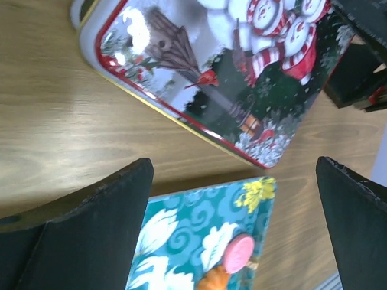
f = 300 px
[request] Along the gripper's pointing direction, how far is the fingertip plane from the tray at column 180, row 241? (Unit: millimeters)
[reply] 6mm
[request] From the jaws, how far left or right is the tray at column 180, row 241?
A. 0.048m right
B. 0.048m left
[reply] B
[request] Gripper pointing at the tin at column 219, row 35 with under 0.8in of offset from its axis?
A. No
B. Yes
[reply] A
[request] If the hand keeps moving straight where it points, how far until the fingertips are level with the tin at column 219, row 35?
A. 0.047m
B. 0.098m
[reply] A
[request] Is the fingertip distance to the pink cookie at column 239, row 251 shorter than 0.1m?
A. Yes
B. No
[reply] B
